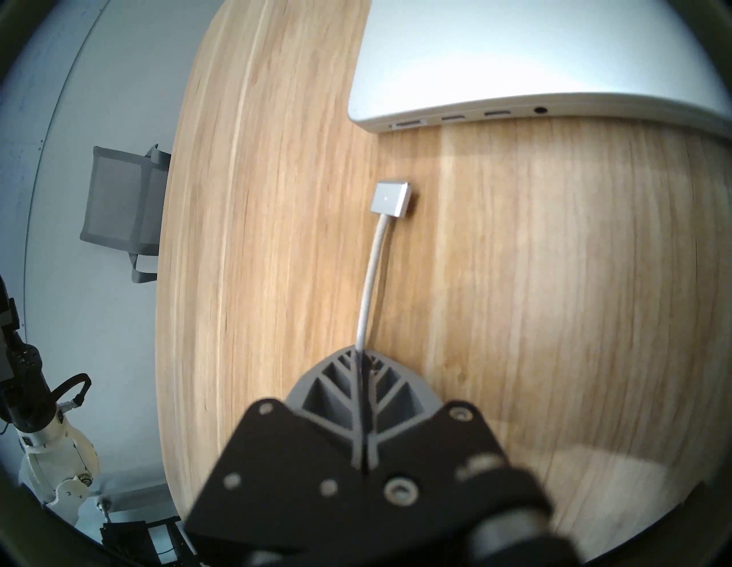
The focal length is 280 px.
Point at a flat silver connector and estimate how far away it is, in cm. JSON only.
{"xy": [392, 198], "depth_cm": 10.4}
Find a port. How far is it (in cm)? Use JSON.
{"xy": [407, 124], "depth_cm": 10.1}
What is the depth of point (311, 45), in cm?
16.4
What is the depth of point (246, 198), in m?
0.207
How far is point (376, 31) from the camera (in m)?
0.102
